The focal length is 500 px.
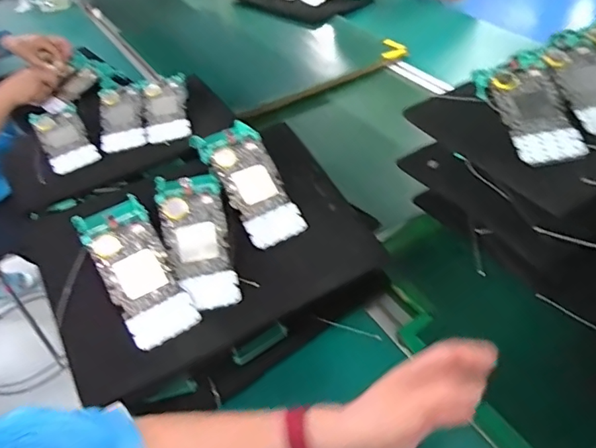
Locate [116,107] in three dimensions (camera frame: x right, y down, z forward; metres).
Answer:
(-0.303, -0.195, 0.828)

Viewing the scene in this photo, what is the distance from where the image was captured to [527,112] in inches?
22.35

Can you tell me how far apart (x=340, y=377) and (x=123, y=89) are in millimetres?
599

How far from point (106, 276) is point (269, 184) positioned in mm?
210

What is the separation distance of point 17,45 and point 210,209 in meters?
0.89

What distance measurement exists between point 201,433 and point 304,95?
2.480ft

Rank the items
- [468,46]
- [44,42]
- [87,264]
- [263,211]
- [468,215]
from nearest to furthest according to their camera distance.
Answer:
[87,264] → [263,211] → [468,215] → [44,42] → [468,46]

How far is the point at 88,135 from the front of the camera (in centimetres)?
80.7

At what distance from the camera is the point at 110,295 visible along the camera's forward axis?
20.10 inches

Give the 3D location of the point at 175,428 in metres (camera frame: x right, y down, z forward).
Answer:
(-0.106, 0.176, 0.428)

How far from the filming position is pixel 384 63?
1.11 m

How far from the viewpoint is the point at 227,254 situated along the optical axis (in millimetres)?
550

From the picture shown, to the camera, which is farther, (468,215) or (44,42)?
(44,42)

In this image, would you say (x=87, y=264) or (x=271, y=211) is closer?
(x=87, y=264)

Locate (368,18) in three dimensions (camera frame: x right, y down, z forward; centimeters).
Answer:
(19.3, -55.9, 135.3)

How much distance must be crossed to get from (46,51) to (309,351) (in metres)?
0.99

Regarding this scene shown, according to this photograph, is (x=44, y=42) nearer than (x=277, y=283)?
No

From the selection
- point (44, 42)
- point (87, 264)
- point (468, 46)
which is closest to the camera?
point (87, 264)

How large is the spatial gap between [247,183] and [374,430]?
0.31 meters

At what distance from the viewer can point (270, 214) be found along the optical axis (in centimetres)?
58.7

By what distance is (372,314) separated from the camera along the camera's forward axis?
622mm

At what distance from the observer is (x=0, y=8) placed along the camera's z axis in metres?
1.80

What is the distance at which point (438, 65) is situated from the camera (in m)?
1.42
